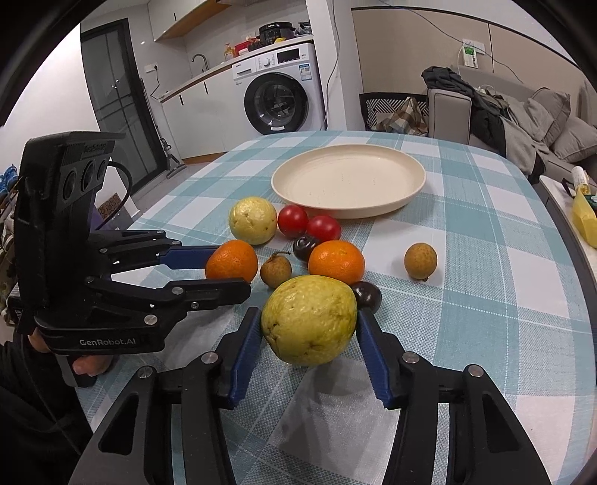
depth of point 410,88	1.320m
nearer item, point 326,291 vs point 385,128	point 326,291
sensor-to-point 205,179 distance	0.429m
distance from camera to point 433,281	0.173m
depth to point 408,169	0.295m
point 165,330 depth estimate	0.098m
